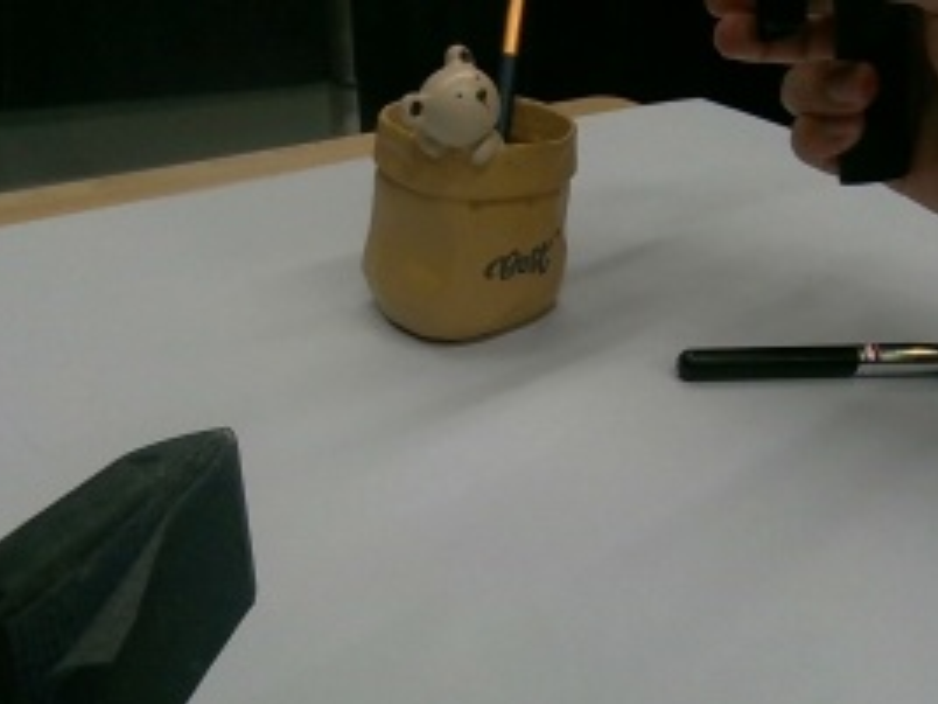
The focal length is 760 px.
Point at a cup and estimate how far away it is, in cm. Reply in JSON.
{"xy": [467, 239], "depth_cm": 27.8}
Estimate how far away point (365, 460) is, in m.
0.244
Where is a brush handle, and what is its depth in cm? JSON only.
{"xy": [876, 47], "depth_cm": 26.2}
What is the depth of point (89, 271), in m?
0.327
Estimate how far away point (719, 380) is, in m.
0.301
